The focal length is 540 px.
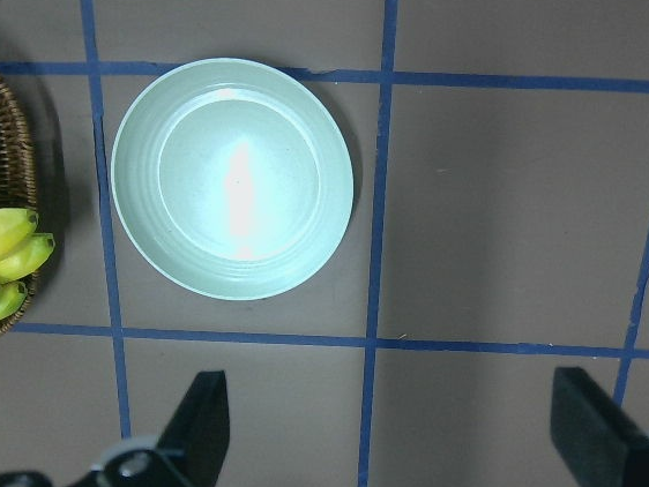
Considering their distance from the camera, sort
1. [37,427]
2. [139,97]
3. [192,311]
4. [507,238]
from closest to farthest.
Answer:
[139,97] → [507,238] → [192,311] → [37,427]

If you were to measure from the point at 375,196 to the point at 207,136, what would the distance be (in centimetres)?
14.8

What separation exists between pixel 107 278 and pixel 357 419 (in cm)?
26.9

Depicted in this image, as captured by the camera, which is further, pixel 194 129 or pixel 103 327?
pixel 103 327

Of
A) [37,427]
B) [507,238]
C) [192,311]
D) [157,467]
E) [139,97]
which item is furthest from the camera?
[37,427]

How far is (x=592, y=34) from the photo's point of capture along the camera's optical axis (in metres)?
0.41

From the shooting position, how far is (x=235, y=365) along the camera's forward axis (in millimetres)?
517

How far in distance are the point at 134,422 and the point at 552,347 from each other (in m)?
0.41

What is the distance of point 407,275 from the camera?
0.48 meters

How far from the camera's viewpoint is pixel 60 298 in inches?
19.98

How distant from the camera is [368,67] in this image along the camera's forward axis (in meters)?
0.43

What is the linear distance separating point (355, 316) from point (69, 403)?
296 millimetres

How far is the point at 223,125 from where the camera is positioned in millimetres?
446

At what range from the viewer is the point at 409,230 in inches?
18.40

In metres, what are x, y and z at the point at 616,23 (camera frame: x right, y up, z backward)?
(0.226, 0.171, -0.409)

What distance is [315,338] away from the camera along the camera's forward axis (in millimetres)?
503

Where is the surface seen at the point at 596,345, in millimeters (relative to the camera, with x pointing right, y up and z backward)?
(251, -94, -487)

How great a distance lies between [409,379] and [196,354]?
0.20m

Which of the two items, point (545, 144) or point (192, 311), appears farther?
point (192, 311)

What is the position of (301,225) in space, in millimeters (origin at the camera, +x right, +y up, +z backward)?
(-19, 15, -465)

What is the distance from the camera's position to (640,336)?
1.581ft

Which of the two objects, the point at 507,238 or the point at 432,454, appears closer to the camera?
the point at 507,238

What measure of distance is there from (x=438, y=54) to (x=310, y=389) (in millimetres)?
322
